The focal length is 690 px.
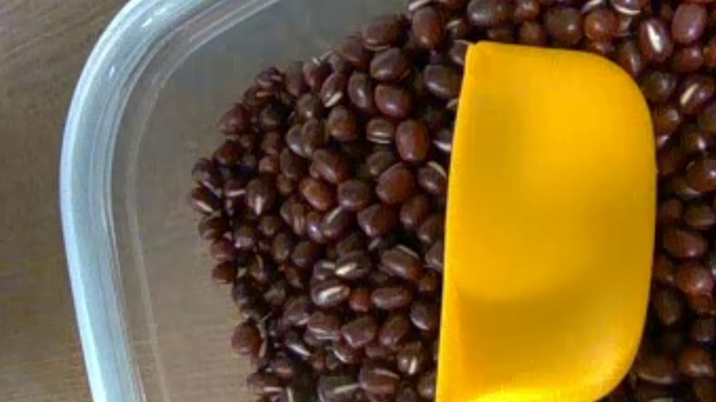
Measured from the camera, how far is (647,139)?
0.340 ft

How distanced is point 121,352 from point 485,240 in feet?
0.255

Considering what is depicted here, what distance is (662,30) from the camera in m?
0.107

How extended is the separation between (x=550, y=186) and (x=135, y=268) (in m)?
0.086

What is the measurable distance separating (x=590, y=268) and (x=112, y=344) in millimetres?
92

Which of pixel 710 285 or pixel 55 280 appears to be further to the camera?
pixel 55 280

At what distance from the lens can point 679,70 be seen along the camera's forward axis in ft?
0.351

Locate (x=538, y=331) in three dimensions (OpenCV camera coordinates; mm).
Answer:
(26, 19, 97)

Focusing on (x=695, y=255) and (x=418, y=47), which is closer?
(x=695, y=255)

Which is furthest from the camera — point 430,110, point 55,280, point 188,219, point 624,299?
point 55,280

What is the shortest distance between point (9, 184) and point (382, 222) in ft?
0.663

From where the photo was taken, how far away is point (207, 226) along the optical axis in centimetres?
15.3

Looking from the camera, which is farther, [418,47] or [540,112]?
[418,47]

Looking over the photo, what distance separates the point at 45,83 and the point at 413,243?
194mm

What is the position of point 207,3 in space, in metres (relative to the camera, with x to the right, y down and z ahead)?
(-0.026, -0.035, 0.126)

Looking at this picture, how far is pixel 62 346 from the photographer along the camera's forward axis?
0.263 metres

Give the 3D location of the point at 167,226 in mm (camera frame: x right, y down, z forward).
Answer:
(-39, 5, 149)

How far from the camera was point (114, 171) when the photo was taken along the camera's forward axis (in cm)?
14.1

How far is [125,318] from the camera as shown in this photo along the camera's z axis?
140mm

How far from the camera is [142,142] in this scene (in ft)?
0.470

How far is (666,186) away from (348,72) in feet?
0.214

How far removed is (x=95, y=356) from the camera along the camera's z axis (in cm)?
13.7

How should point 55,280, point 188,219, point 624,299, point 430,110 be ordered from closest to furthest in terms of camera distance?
point 624,299
point 430,110
point 188,219
point 55,280
